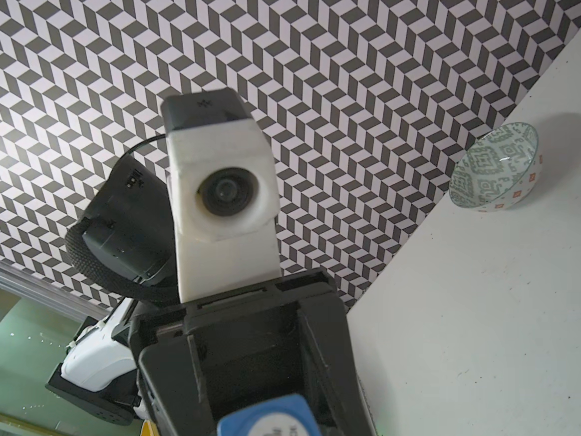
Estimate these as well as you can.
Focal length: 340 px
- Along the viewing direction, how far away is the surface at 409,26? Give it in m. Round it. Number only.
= 0.55
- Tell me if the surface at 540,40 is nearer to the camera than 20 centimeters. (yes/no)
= no
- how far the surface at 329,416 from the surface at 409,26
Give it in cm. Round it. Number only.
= 57
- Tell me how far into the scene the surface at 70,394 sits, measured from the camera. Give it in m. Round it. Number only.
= 0.35
